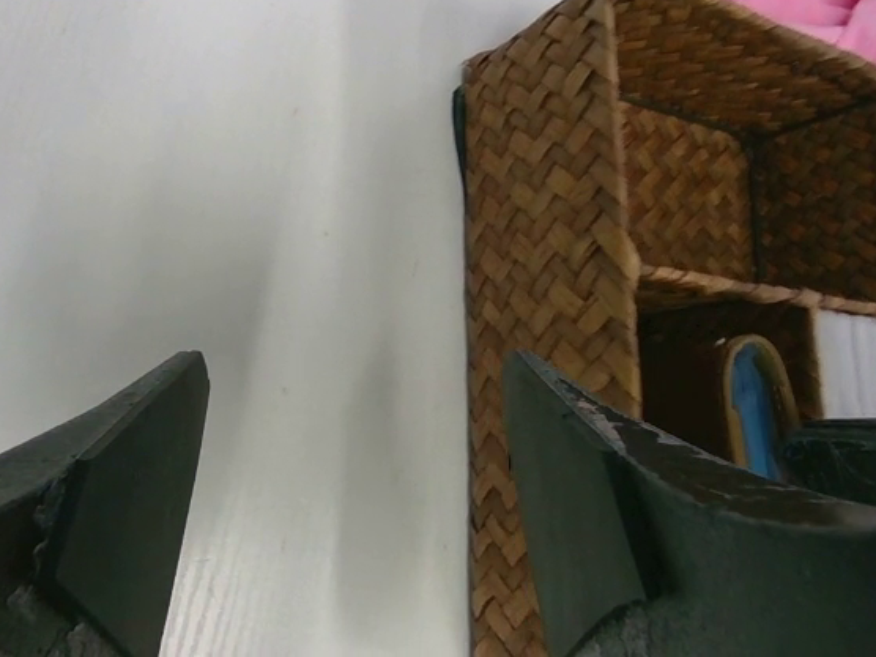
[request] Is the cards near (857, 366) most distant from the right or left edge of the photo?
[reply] left
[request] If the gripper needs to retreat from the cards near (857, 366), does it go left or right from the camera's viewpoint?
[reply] left
